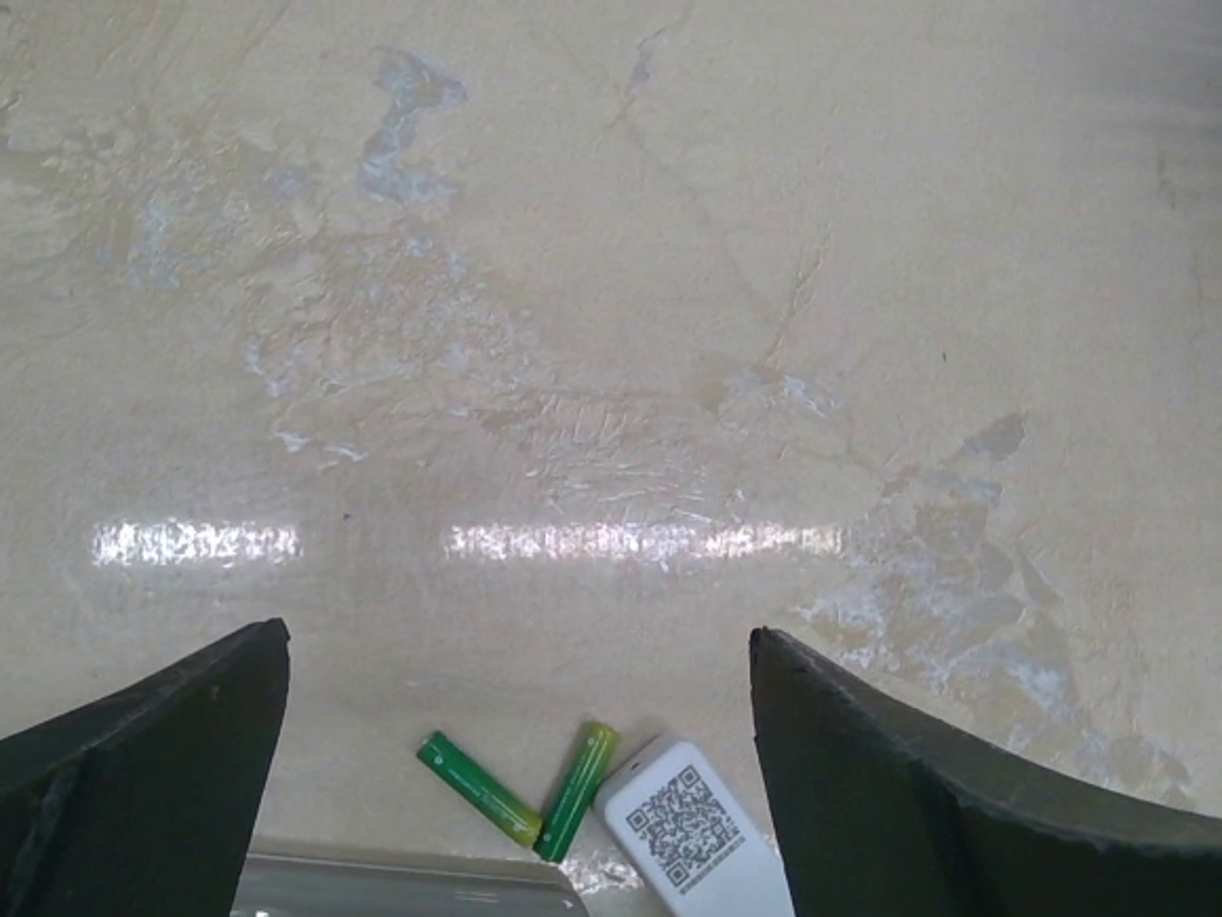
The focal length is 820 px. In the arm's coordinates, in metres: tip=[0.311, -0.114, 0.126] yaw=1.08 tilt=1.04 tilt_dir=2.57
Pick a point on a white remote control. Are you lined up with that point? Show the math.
White remote control: at (700, 852)
Where the gripper would land if lowered straight down: (477, 658)
Gap right in the image: about 0.065 m
Gap up in the image: about -0.056 m
Image right, in the arm's axes = (cos(yaw), sin(yaw)) = (cos(1.08), sin(1.08)) = (0.471, 0.882)
Image up, in the arm's axes = (-sin(yaw), cos(yaw)) = (-0.882, 0.471)
Move = gap right * image right + gap up * image up = 0.065 * (0.471, 0.882) + (-0.056) * (-0.882, 0.471) = (0.080, 0.031) m
New position = tip + move = (0.311, -0.114) + (0.080, 0.031) = (0.391, -0.083) m
Distance to move = sqrt(0.080^2 + 0.031^2) = 0.086 m
Lined up (within 0.02 m)? 0.086 >= 0.02, so no
